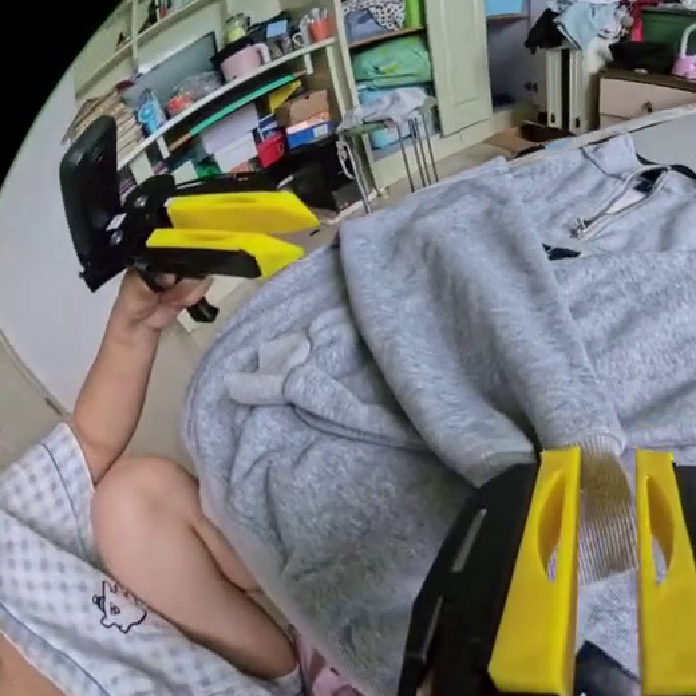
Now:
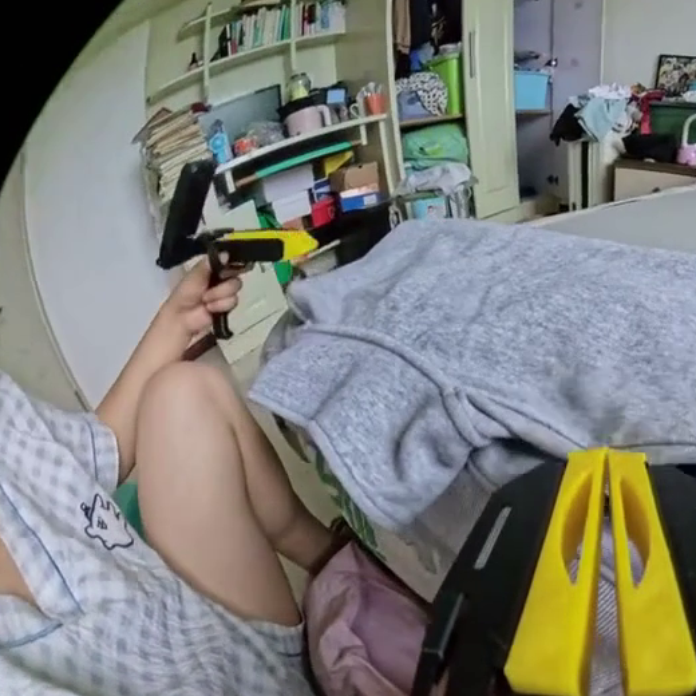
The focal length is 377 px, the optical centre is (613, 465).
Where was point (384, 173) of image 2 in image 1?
[335, 100]
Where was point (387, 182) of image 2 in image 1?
[339, 109]
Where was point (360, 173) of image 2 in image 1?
[308, 104]
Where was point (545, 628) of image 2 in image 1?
moved
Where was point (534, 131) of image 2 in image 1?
[508, 37]
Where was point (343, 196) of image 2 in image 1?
[290, 131]
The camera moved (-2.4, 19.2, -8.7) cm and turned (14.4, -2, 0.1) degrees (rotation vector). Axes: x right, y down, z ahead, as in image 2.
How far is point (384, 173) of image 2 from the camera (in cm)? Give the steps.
Same point in image 1: (335, 100)
Lens distortion: too large to triangulate
Depth by eye ≈ 160.0 cm
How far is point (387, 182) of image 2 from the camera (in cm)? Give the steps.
Same point in image 1: (339, 109)
Lens distortion: too large to triangulate
Depth by eye ≈ 163.8 cm
